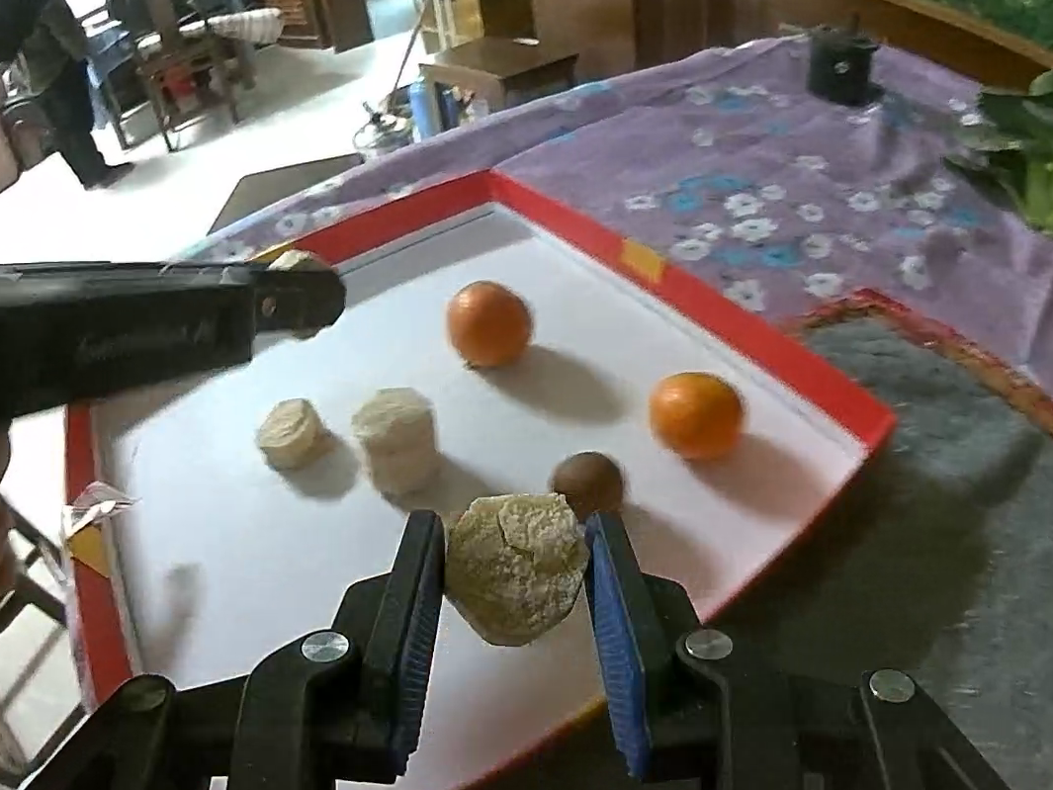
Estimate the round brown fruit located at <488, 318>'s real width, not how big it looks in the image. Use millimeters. Maybe 33 mm.
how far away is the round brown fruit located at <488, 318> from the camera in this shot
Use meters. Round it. It's 0.23 m away.
